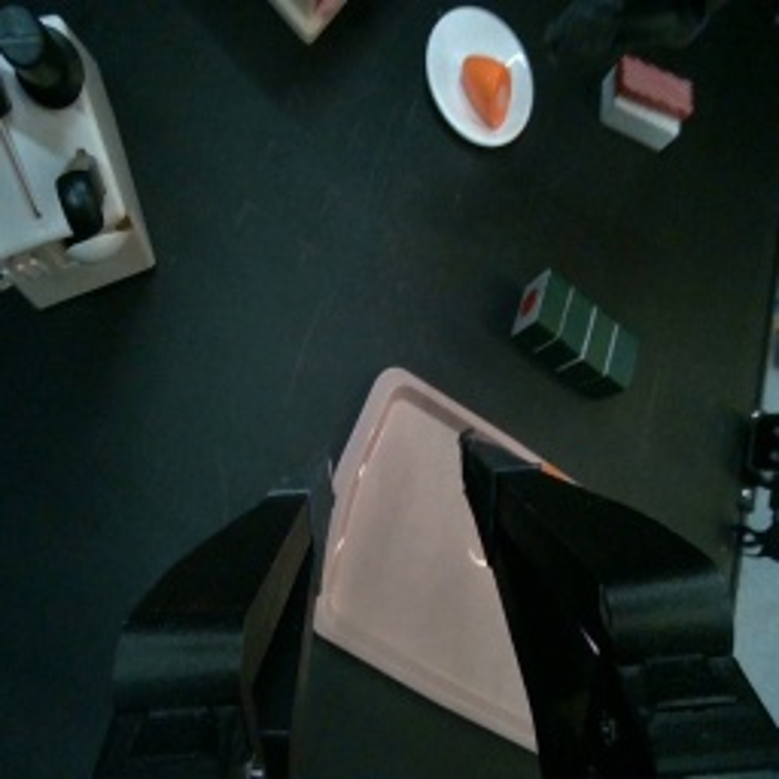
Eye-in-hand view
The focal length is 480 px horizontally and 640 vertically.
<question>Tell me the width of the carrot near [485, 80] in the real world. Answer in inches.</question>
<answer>About 1.4 inches.</answer>
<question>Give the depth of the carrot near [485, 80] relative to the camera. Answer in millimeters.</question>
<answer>About 385 millimeters.</answer>
